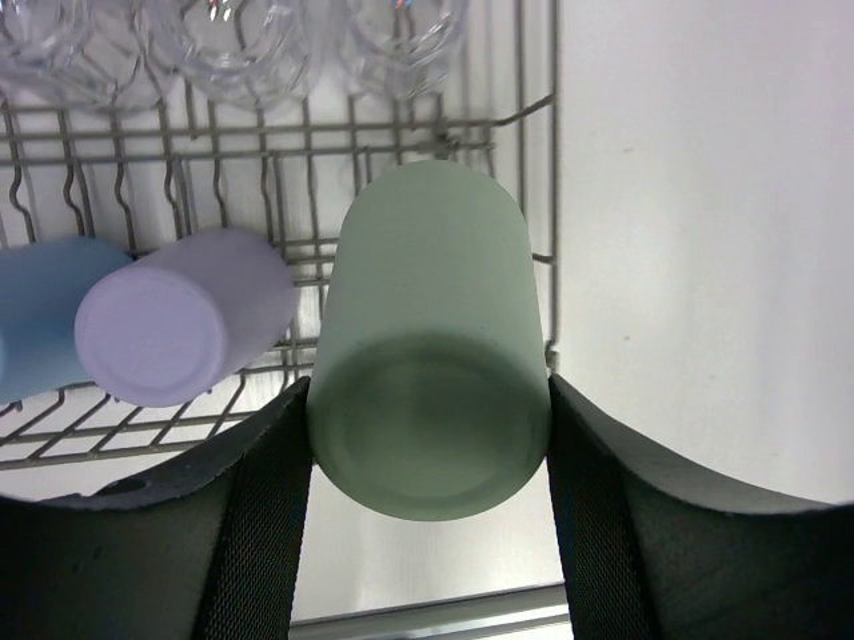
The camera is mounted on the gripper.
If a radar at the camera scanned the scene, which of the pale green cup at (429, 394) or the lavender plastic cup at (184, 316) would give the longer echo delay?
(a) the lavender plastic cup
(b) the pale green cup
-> a
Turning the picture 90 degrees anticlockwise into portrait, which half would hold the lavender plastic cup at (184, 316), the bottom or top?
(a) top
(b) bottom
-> b
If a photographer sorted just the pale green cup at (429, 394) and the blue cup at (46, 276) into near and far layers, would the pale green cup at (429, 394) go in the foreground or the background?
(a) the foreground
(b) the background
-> a
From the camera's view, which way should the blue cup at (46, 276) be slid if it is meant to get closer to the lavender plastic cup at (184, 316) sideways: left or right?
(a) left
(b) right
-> b
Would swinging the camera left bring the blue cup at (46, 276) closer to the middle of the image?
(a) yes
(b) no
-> a
